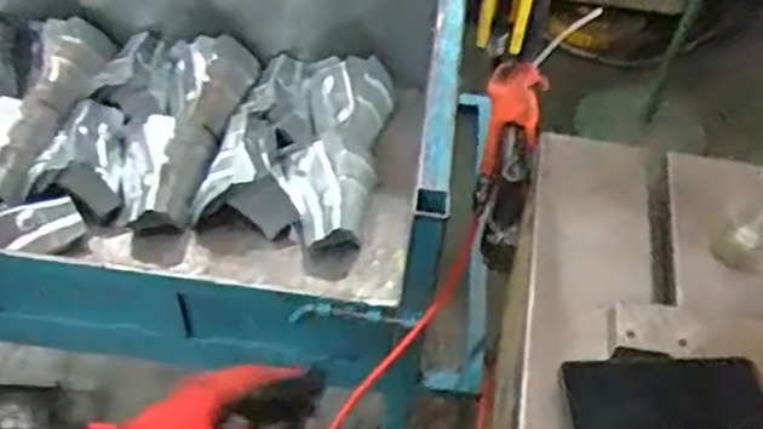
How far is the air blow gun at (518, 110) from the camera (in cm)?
94.1
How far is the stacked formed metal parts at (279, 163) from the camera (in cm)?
137.8
